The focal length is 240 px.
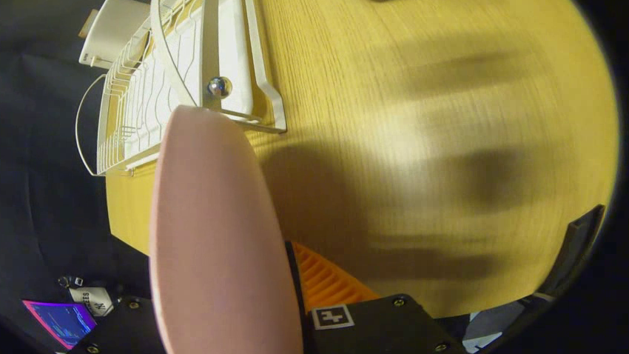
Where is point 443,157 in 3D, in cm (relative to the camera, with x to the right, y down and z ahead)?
(8.2, -1.1, 13.8)

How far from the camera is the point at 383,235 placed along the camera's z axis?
0.16 metres

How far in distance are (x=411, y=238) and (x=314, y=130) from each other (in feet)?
0.38

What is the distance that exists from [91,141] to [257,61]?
108.6 cm

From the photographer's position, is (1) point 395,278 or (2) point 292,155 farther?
(2) point 292,155

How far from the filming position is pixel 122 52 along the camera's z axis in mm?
282

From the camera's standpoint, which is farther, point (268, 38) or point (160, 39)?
point (268, 38)

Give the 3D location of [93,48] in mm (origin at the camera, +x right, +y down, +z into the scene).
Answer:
(-448, -300, 272)

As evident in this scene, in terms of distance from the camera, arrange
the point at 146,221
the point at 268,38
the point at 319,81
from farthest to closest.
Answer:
the point at 146,221, the point at 268,38, the point at 319,81

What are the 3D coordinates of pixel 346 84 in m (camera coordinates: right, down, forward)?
(0.027, -0.079, 0.171)

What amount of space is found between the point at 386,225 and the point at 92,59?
24.73 inches

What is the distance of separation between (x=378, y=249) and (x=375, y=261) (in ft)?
0.04

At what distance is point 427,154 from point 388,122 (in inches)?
1.43

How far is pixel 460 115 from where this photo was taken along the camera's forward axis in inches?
5.09

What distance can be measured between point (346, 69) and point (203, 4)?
0.14 m

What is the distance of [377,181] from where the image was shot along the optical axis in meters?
0.16

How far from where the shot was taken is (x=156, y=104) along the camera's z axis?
30.9cm

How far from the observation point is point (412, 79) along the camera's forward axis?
5.68 inches

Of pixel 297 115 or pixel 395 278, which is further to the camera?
pixel 297 115

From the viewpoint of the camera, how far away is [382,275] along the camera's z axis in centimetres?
16.0

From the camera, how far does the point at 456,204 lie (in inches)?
5.27

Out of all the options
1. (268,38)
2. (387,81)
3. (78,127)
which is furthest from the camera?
(78,127)

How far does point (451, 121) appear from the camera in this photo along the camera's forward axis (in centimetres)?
13.4
